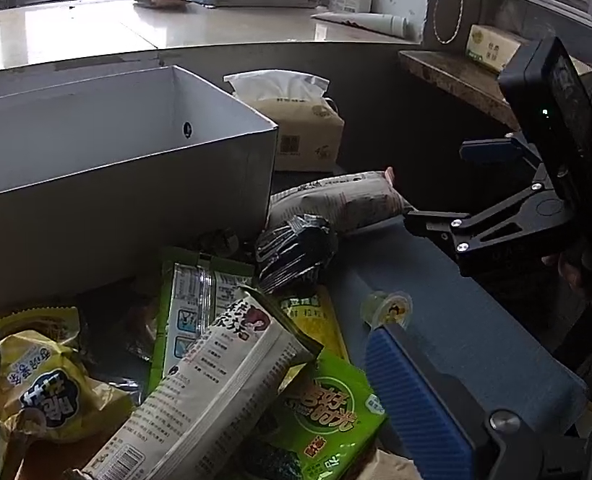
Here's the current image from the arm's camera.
For the log: distance between the blue-grey table at [483, 349] and the surface at [529, 323]?
106.2 centimeters

For the log: distance between the yellow packet at [50, 385] and the surface at [423, 175]?
100.4 centimeters

For the log: distance between the long white packet at [194, 421] and the green seaweed packet at [303, 450]?
8.1 centimeters

For the log: distance between the empty white box at [115, 205] and the surface at [254, 103]?
27.1 centimeters

For the log: distance between the surface at [355, 323] and the surface at [433, 328]?
7.8 centimeters

For the log: distance between the surface at [322, 82] and the surface at [156, 361]?
37.8 centimeters

Need depth of the surface at [156, 361] from the camera.
29.2 centimeters

